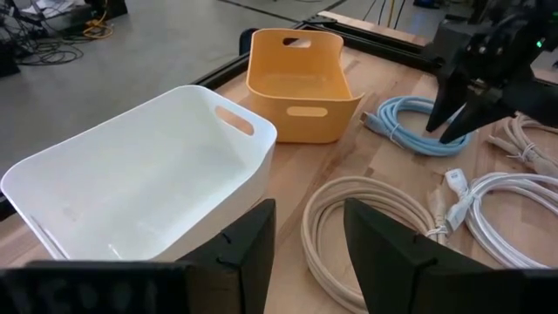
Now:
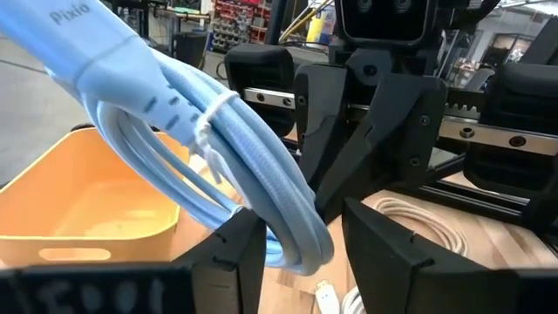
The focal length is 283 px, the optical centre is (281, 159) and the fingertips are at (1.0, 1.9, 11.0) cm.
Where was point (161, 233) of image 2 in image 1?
[353, 100]
